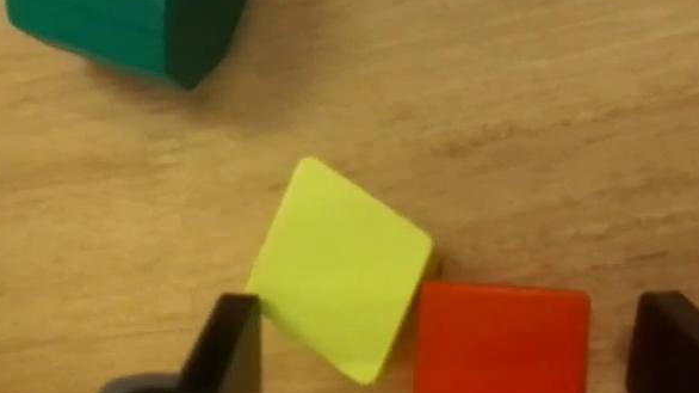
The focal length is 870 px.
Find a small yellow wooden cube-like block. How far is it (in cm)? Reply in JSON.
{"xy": [344, 258], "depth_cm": 15.6}
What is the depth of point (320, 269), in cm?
15.7
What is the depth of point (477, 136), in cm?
18.2
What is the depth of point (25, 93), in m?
0.21
